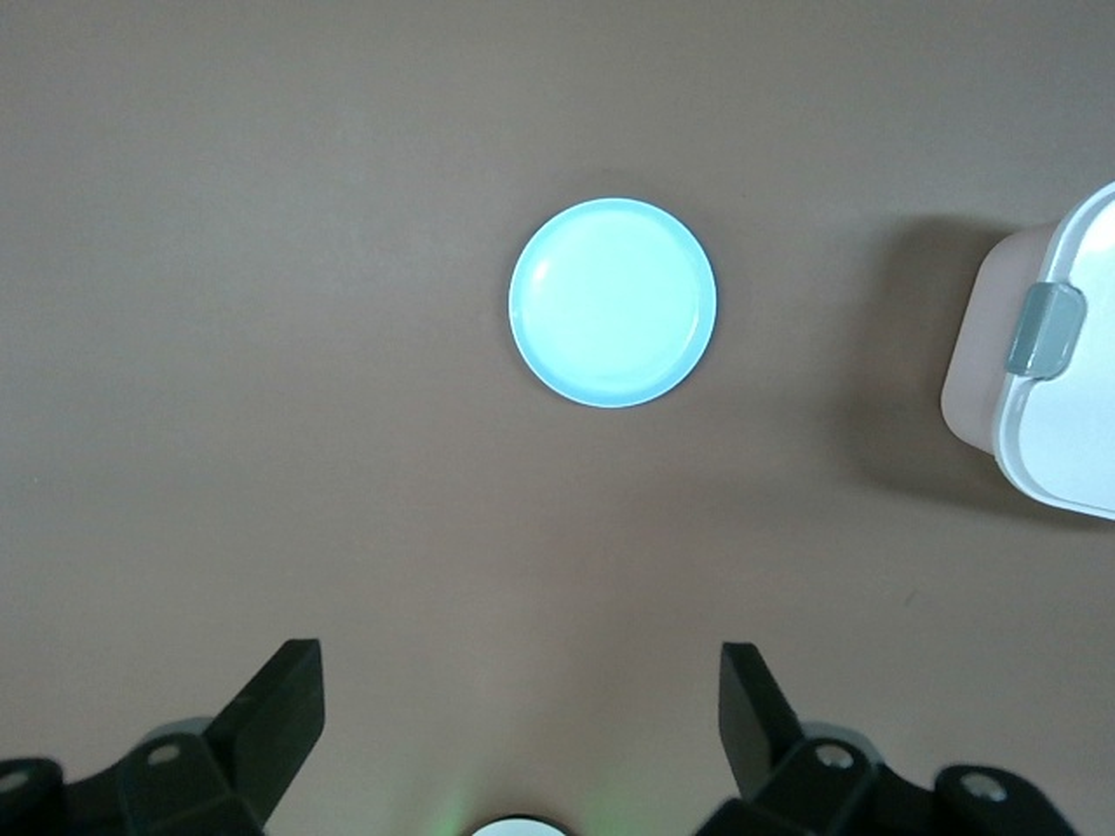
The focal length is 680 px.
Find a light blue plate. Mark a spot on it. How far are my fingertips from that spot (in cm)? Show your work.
Where the fingertips would meet: pixel (520, 680), depth ≈ 16.4 cm
Light blue plate: pixel (614, 288), depth ≈ 61.5 cm
Ahead = object depth − fingertip depth = 61.5 − 16.4 = 45.1 cm
Right of the fingertips ≈ 5.7 cm
Down from the fingertips ≈ -18.7 cm
Straight-line distance = √(ahead² + right² + down²) = √(45.1² + 5.7² + (-18.7)²) = 49.2 cm
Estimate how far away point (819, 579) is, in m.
0.662
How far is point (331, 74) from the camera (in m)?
0.598
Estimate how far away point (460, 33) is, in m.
0.588
